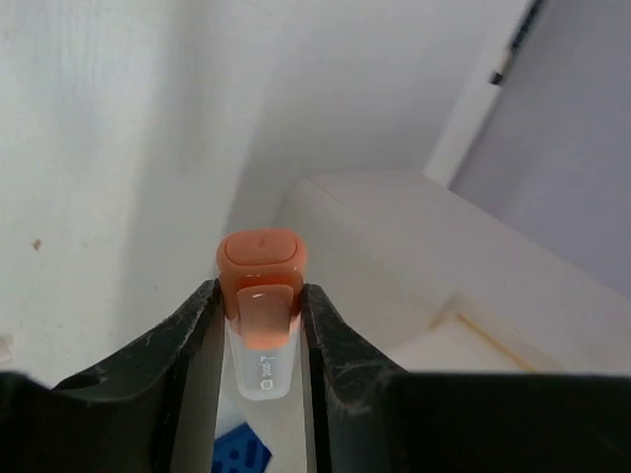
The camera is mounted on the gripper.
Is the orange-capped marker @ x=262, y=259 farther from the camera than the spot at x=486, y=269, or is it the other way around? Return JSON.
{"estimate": "spot at x=486, y=269"}
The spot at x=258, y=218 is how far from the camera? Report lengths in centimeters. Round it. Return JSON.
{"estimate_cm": 38}
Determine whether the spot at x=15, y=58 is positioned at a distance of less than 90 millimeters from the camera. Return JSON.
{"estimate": false}
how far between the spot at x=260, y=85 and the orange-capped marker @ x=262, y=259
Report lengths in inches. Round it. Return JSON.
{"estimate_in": 8}
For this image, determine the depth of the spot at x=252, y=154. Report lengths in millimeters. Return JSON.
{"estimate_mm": 333}
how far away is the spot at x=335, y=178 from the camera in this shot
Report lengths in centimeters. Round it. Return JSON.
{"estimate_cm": 41}
